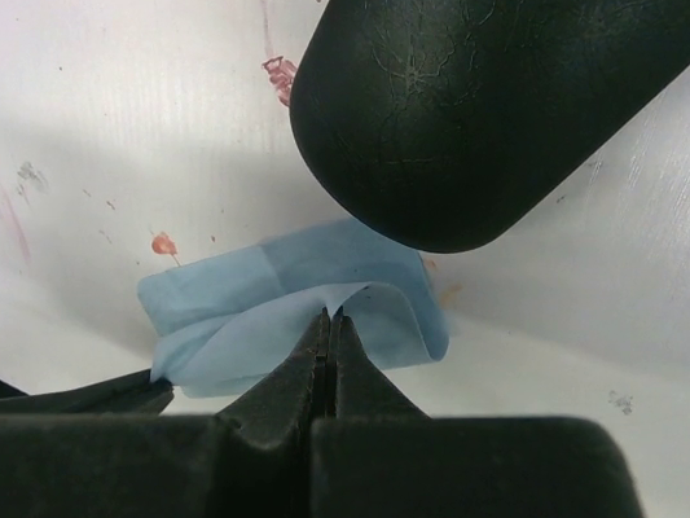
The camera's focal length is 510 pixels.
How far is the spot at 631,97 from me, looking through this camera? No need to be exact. 9 cm
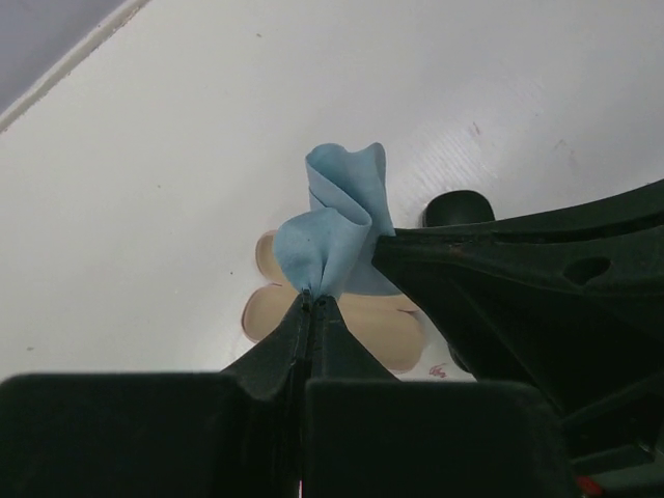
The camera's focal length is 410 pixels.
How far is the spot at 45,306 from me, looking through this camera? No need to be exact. 42 cm
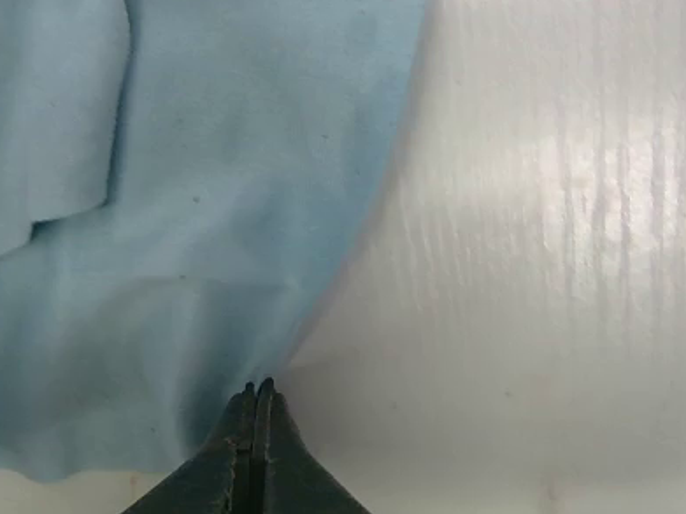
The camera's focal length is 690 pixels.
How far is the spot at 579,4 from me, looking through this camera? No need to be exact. 12 cm
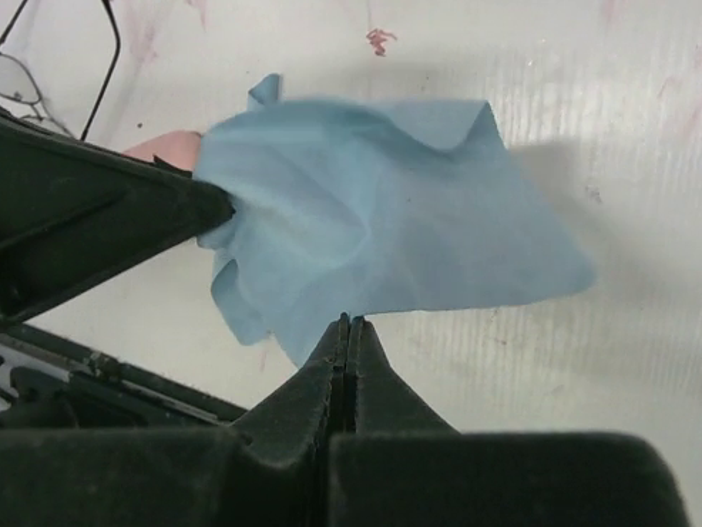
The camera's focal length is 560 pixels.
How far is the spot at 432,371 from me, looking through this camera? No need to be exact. 30 cm
